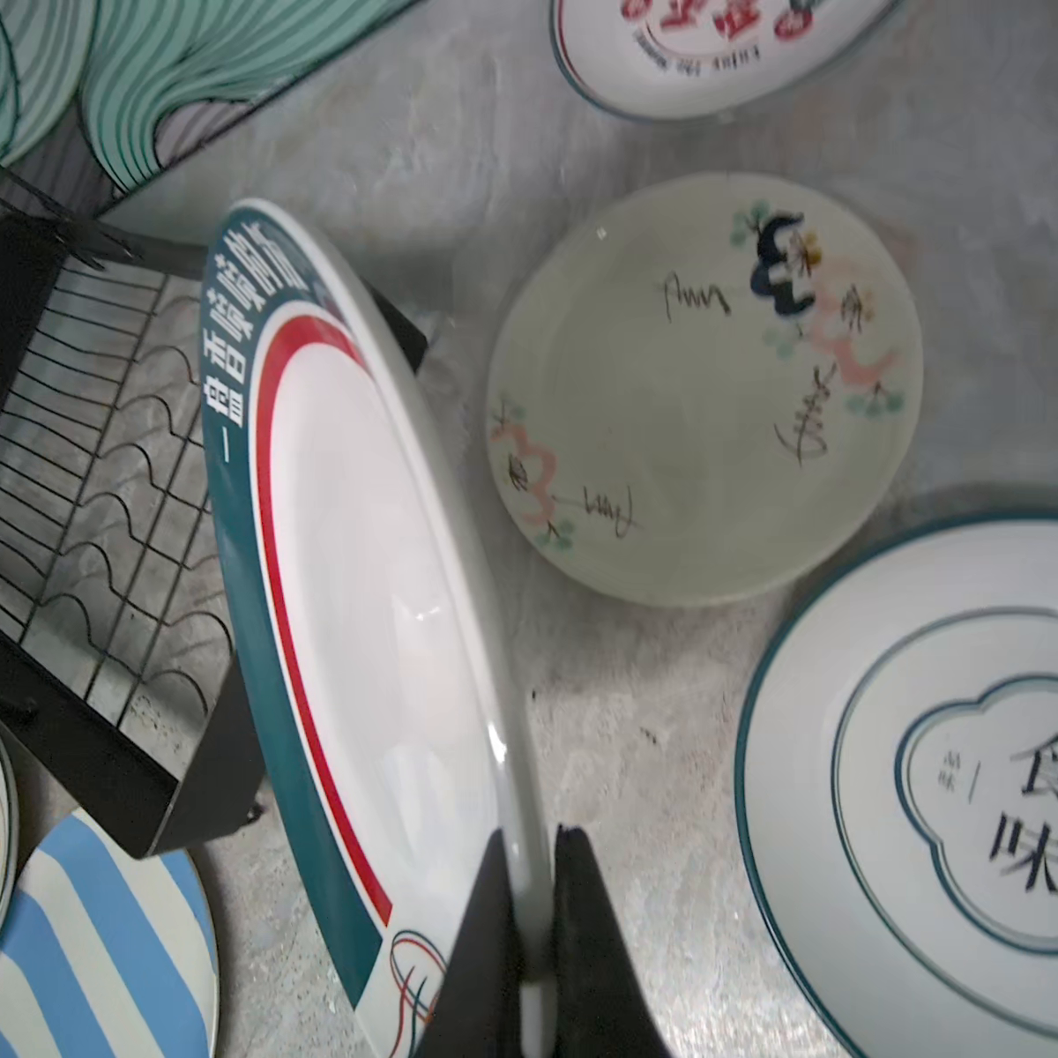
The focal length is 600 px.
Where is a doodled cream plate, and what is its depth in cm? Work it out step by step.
Location: (699, 384)
Edges: (602, 593), (804, 188)
Span in pixels = sqrt((804 - 602)**2 + (593 - 188)**2) = 453 px
True span ~ 19.6 cm
Depth = focal length * true span / span in pixels = 600 * 19.6 / 453 = 26.0 cm
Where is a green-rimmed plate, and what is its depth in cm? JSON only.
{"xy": [362, 596], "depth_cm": 16.2}
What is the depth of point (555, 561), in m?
0.283
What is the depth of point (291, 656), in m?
0.197
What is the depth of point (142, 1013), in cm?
34.5
